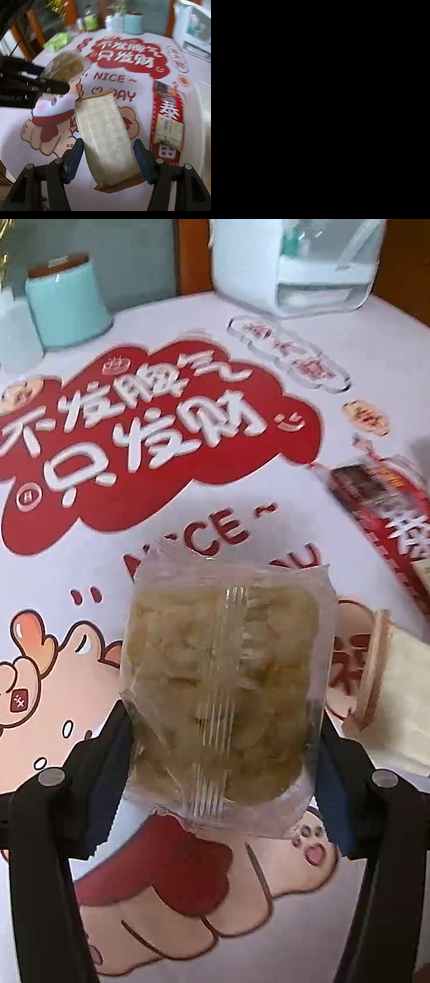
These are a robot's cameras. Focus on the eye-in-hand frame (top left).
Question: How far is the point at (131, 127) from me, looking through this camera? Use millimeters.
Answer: Around 214 millimeters.

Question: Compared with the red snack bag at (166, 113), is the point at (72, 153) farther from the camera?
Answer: Nope.

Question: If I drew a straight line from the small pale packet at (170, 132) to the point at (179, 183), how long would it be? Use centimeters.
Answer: Around 15 centimeters.

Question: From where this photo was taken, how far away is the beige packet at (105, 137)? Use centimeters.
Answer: Around 11 centimeters.

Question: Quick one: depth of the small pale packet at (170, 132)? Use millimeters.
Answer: Around 179 millimeters.

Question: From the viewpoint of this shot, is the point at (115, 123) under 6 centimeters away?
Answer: Nope.

